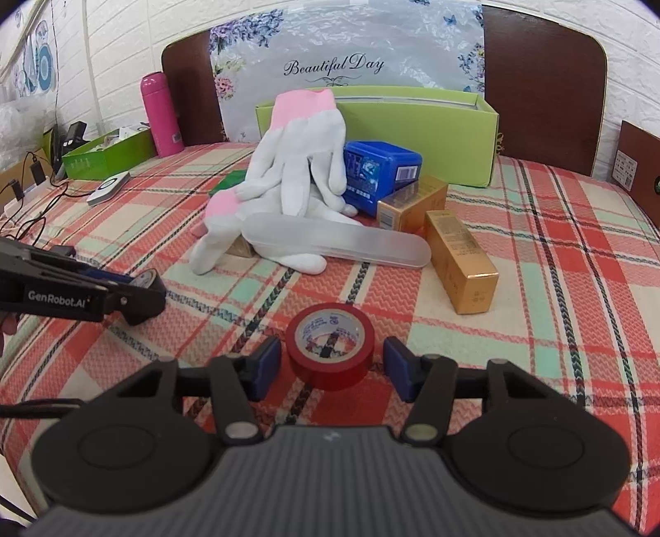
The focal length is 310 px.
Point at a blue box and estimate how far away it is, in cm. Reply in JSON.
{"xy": [383, 174], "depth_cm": 23.9}
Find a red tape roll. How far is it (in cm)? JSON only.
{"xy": [330, 351], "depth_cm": 14.6}
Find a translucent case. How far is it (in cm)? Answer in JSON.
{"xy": [338, 242], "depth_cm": 22.0}
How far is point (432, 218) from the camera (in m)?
0.217
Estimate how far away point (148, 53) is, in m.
0.508
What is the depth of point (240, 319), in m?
0.190
